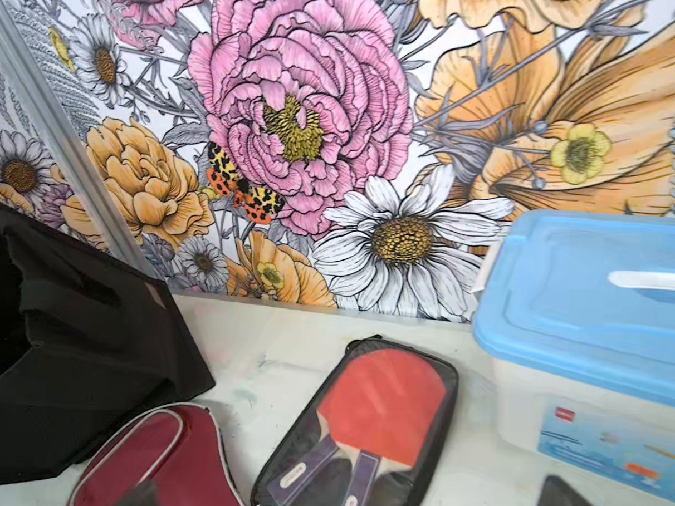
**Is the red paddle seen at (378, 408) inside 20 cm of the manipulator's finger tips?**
no

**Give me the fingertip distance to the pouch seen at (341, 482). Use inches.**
14

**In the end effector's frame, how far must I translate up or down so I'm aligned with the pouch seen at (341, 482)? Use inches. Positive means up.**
-11

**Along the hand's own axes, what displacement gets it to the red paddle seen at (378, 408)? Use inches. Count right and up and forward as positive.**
(2, -11, 12)

